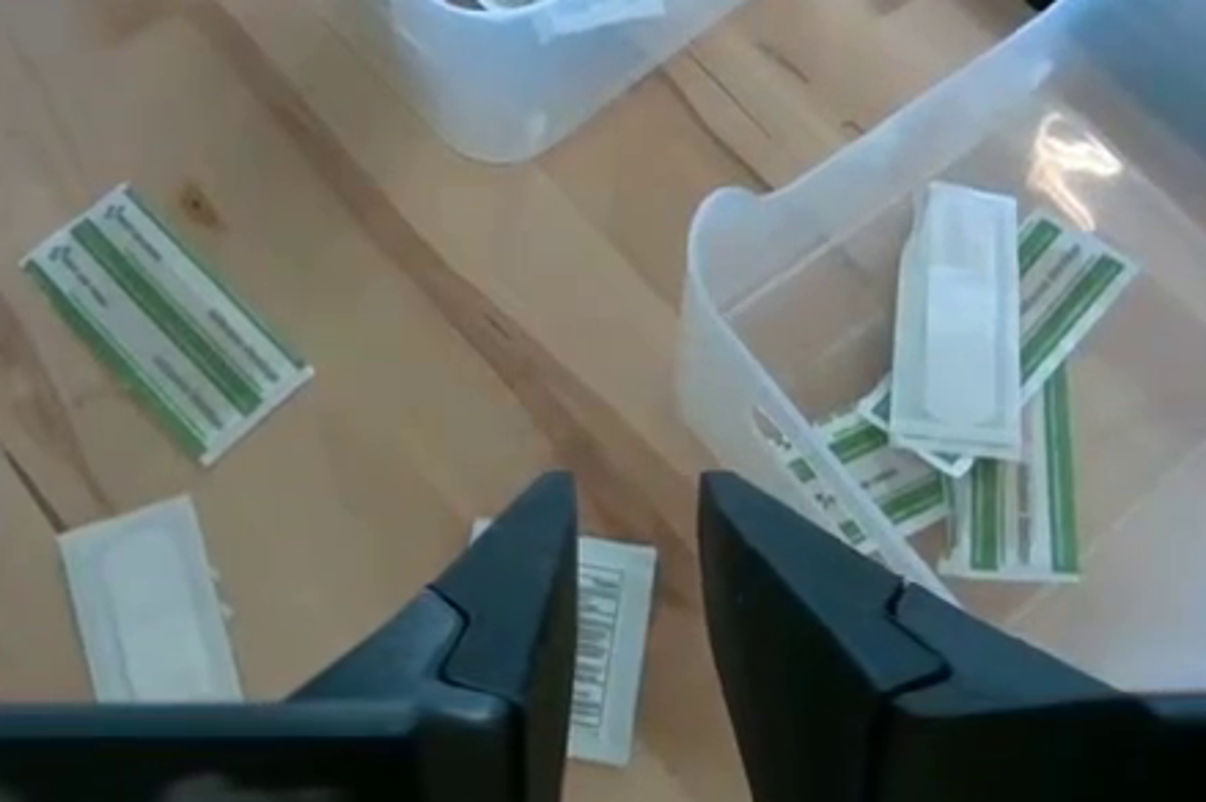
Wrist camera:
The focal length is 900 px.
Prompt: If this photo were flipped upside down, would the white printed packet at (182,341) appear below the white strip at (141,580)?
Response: yes

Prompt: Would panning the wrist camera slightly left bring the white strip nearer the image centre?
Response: yes

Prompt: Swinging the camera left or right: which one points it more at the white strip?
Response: left

